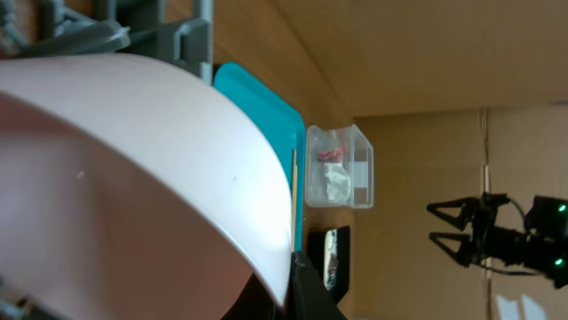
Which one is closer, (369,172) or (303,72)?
(303,72)

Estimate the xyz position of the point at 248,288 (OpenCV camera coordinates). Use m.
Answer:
(-0.008, 0.030, 0.067)

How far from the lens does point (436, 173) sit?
106.0 centimetres

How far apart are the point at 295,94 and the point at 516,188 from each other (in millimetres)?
846

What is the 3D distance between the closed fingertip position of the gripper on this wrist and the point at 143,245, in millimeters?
78

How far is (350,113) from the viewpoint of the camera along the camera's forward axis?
1096mm

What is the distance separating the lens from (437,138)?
1065mm

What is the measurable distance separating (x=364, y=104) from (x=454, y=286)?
714mm

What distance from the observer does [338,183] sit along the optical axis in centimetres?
75.5

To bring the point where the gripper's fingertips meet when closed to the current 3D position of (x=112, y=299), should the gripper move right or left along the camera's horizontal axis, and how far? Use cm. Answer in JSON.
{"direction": "left", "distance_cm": 7.6}

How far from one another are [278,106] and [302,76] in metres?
0.166

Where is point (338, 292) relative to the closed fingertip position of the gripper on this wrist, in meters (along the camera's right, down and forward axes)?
(0.152, 0.336, 0.712)

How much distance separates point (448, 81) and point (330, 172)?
1.391 ft

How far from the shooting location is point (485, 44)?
607mm

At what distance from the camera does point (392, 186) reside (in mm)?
1130

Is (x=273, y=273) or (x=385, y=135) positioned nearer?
(x=273, y=273)

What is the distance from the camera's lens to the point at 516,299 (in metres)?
0.927

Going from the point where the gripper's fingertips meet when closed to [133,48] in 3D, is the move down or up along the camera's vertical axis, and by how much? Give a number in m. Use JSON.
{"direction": "up", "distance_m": 0.118}

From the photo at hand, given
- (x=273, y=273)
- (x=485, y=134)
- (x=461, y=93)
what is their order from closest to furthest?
1. (x=273, y=273)
2. (x=461, y=93)
3. (x=485, y=134)

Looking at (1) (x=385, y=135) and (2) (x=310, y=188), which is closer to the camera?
(2) (x=310, y=188)

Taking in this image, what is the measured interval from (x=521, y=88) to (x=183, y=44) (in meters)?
0.940

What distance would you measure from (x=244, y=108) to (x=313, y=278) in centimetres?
36.1

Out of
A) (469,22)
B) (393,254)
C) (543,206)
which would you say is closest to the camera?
(543,206)

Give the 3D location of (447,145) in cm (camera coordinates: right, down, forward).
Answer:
(59.5, -5.7, 104.7)

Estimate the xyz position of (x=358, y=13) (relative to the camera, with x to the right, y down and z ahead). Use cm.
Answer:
(14.0, -27.8, 54.3)

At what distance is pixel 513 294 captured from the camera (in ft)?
3.059

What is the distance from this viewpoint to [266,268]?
65mm
